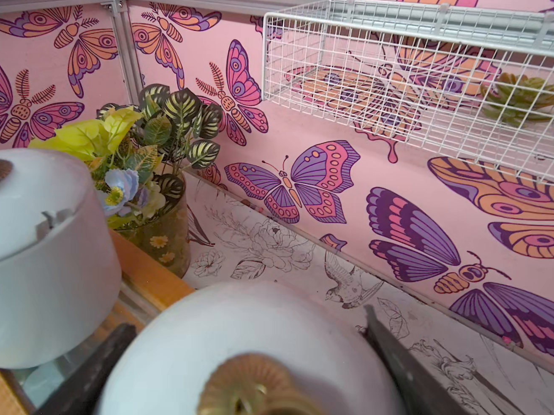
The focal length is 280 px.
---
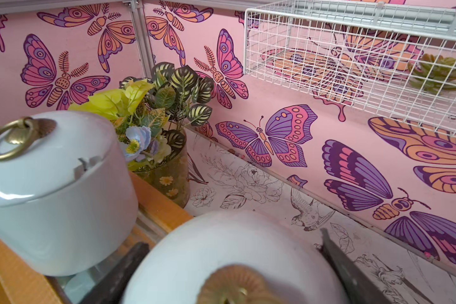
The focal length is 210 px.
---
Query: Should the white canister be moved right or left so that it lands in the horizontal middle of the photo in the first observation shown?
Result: right
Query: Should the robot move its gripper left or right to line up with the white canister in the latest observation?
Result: left
